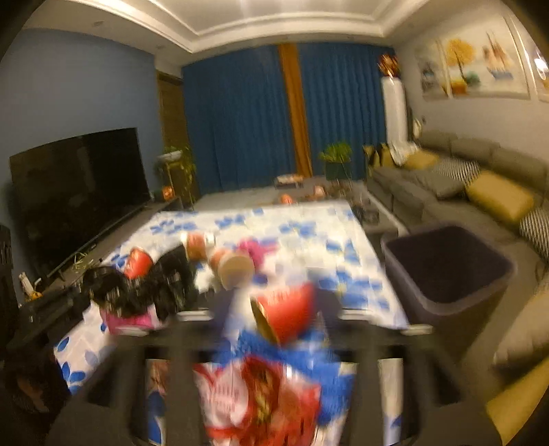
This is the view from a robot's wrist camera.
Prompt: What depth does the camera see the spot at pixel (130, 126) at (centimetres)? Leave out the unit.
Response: 182.0

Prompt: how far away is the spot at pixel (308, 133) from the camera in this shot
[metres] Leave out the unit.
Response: 3.144

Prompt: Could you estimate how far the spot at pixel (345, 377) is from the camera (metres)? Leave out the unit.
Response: 0.198

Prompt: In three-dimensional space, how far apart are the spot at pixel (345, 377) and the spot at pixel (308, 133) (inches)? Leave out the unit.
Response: 134.0

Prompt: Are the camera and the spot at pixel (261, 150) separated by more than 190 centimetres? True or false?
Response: true

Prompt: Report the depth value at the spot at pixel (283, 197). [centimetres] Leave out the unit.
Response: 139.7

